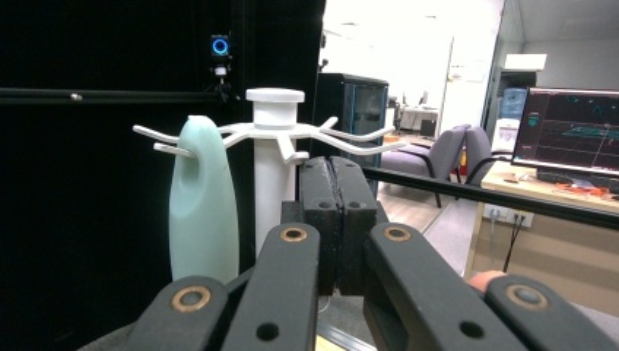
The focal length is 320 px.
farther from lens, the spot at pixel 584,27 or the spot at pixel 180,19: the spot at pixel 584,27
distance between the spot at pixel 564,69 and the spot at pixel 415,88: 1.85 metres
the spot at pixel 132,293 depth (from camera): 1.25 metres
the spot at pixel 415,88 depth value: 4.88 metres
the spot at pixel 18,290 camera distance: 0.95 metres
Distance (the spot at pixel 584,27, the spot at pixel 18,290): 5.66 metres
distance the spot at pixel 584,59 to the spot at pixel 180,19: 4.89 metres
